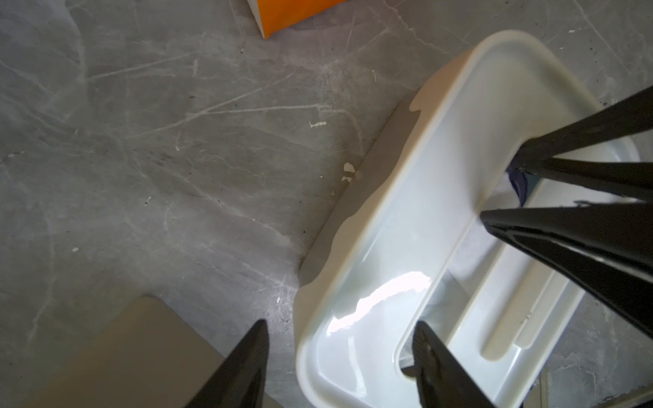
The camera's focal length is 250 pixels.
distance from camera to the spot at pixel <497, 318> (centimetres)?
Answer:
The spot at pixel <497, 318> is at a depth of 14.3 centimetres.
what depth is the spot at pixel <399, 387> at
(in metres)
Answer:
The spot at pixel <399, 387> sits 0.134 metres from the camera.
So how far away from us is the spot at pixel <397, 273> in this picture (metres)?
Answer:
In camera coordinates, the spot at pixel <397, 273> has a depth of 0.120 metres.
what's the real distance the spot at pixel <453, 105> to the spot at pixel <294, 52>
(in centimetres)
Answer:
The spot at pixel <453, 105> and the spot at pixel <294, 52> are 12.3 centimetres apart.
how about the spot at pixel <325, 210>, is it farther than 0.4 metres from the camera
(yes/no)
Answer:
no
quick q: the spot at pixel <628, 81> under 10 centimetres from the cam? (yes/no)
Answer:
no
